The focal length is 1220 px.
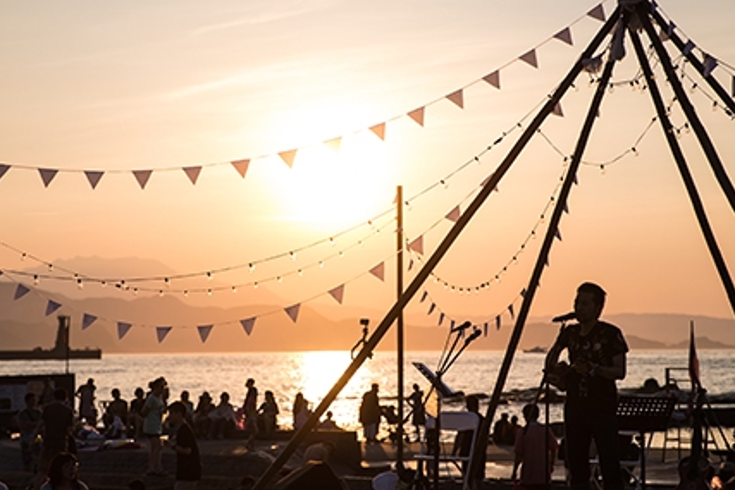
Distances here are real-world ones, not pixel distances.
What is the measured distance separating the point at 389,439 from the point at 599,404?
953 inches

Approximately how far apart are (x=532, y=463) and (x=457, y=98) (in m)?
4.76

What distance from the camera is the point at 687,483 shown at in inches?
538

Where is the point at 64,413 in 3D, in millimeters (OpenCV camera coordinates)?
(-4360, 2429, 17457)

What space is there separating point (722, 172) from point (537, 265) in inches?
97.3

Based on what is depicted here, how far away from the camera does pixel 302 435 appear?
12.5 meters

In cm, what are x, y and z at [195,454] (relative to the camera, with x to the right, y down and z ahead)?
(-248, 303, 1754)

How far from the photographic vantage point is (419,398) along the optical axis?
510 inches

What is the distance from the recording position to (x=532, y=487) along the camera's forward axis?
15.9 meters

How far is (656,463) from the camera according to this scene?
28321 millimetres

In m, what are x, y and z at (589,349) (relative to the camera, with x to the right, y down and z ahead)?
(1.93, 0.91, 10.71)

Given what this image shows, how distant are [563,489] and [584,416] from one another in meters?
10.1

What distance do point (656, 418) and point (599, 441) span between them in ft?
4.61

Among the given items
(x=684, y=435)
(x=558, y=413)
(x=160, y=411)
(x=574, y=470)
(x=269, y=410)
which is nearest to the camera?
(x=574, y=470)

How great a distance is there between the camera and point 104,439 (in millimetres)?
27553

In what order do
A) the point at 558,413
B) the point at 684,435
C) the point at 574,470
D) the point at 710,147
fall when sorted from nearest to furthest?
the point at 574,470 → the point at 710,147 → the point at 684,435 → the point at 558,413

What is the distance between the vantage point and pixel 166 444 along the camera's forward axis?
28.4 m

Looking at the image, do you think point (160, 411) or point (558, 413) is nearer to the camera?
point (160, 411)

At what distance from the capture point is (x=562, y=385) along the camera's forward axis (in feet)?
34.6

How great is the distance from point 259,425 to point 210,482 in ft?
34.1

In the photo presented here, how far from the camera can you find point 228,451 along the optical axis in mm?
26300

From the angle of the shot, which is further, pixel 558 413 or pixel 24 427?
pixel 558 413
